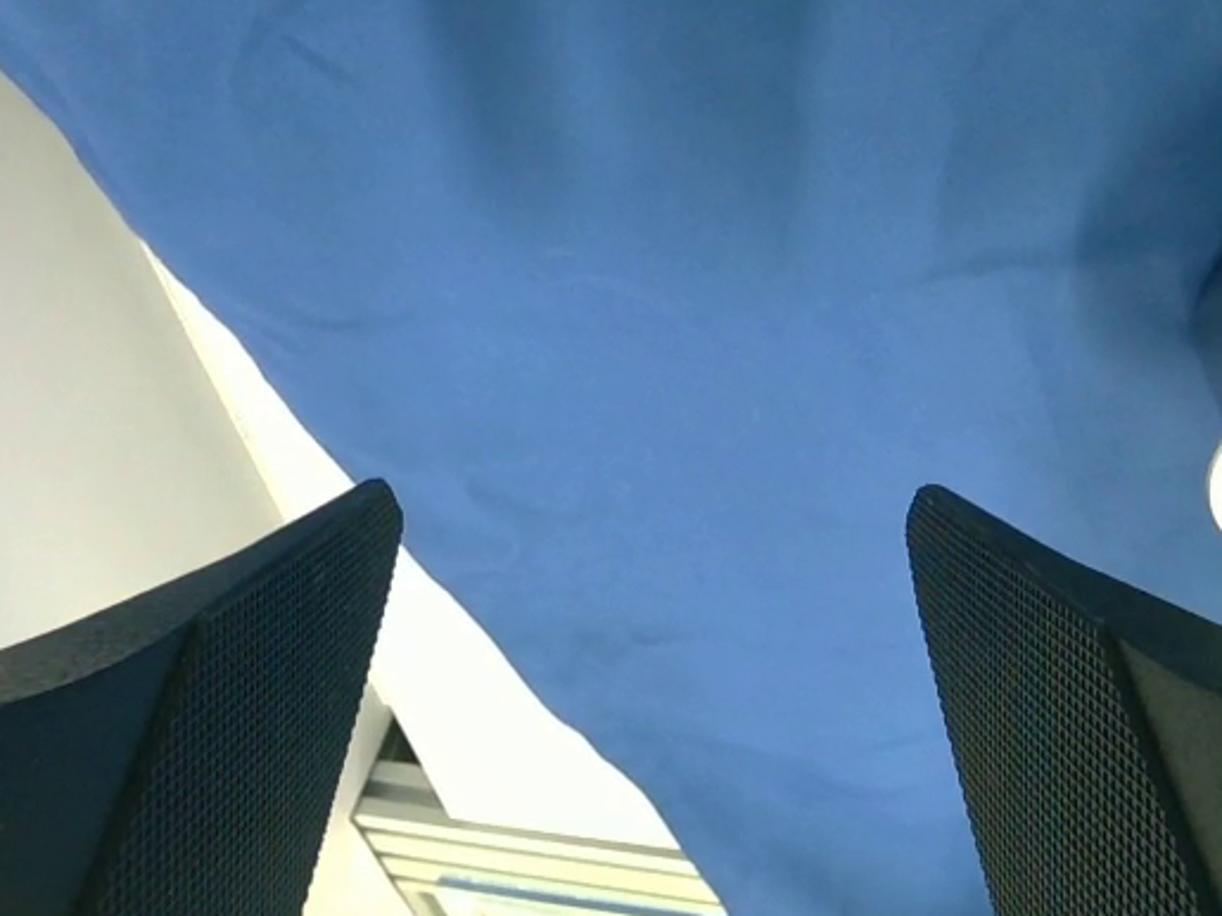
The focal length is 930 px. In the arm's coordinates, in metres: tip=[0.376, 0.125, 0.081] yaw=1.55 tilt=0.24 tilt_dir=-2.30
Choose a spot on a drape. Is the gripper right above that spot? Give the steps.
Drape: pixel (784, 271)
Spot straight below the gripper: (707, 283)
Gap right in the image ≈ 0.016 m
Gap up in the image ≈ 0.004 m
Image right, in the arm's axes = (cos(yaw), sin(yaw)) = (cos(1.55), sin(1.55)) = (0.021, 1.000)
Image up, in the arm's axes = (-sin(yaw), cos(yaw)) = (-1.000, 0.021)
Move = gap right × image right + gap up × image up = 0.016 × (0.021, 1.000) + 0.004 × (-1.000, 0.021) = (-0.004, 0.016) m
Goal = tip + move = (0.376, 0.125) + (-0.004, 0.016) = (0.372, 0.141) m
Distance to move = √((-0.004)² + 0.016²) = 0.016 m
Lined up (within 0.02 m)? 0.016 < 0.02, so yes
